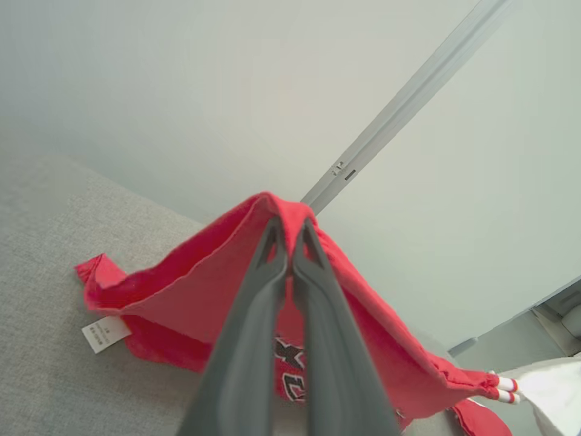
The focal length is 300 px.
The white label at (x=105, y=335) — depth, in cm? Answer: About 24.6 cm.
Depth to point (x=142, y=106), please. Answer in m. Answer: About 0.523 m.
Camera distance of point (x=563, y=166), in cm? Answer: About 63.3 cm.
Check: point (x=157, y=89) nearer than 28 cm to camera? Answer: No.
